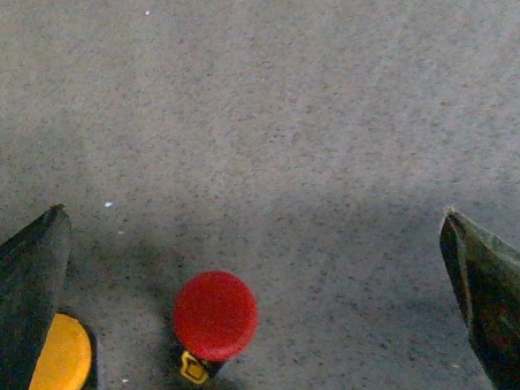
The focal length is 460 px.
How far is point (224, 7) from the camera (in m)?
0.450
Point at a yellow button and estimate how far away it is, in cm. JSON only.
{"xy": [63, 357], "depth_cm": 19.1}
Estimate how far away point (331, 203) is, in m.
0.318
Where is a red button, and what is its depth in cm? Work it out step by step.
Position in the image: (215, 313)
Endpoints: (184, 346), (246, 284)
Size in the image = √((246 − 184)² + (346 − 284)²) = 88 px
Real size ≈ 3.7 cm
Distance = focal length × real size / size in the image = 460 × 3.7 / 88 = 19.3 cm
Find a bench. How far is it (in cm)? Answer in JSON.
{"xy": [280, 52], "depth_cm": 41.3}
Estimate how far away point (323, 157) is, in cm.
34.2
